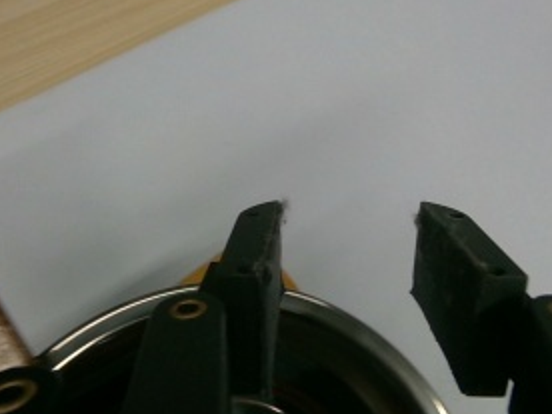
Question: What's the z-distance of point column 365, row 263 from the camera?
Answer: 184mm

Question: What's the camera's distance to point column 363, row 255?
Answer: 185mm

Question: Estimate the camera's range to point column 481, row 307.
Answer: 72mm

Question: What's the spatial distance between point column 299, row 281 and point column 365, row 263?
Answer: 30mm

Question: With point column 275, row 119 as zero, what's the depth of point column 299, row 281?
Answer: -30mm

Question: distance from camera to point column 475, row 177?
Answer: 202mm

